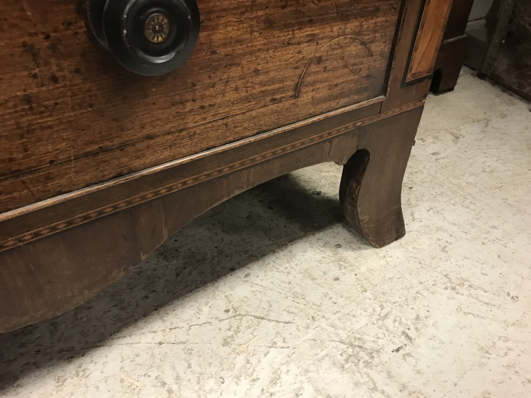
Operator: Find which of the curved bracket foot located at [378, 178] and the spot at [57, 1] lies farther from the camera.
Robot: The curved bracket foot located at [378, 178].
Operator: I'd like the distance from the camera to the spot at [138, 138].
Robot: 17.6 inches.
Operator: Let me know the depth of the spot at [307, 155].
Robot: 21.6 inches.
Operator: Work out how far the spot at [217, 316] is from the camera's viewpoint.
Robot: 24.0 inches.
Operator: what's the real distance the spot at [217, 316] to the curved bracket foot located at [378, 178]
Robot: 8.7 inches.
